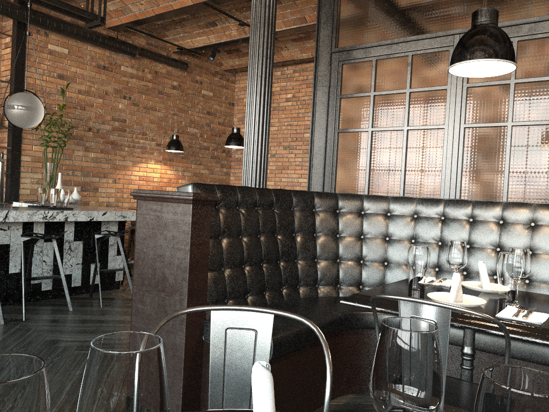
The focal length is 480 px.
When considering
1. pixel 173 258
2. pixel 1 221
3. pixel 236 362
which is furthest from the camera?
pixel 1 221

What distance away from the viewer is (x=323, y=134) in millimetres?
4293

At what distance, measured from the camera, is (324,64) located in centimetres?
430

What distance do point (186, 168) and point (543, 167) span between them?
621 cm

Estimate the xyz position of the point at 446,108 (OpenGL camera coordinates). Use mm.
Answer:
(1316, 750, -3643)

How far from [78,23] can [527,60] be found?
5.81 metres

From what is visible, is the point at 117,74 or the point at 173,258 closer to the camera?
the point at 173,258

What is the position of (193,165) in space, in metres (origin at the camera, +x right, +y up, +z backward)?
(-1.46, 0.73, -8.56)

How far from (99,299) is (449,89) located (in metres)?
3.83

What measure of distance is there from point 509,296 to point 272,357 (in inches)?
42.6

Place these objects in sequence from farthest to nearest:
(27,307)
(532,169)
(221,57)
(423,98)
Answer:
(221,57) > (27,307) > (423,98) > (532,169)

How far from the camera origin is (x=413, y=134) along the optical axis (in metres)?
3.81

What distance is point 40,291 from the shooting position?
4.68 meters

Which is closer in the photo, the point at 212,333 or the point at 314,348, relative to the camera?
the point at 212,333

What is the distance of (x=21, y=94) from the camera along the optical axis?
4476 millimetres

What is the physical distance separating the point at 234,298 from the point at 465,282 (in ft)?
4.04

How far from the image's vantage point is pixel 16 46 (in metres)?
5.99

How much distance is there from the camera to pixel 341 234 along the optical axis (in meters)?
3.35

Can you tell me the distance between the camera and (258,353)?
1281mm

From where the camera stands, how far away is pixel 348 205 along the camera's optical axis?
3.37 m

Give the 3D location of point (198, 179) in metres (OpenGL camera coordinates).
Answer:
(-1.39, 0.48, -8.69)

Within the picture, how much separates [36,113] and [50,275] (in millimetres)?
1585
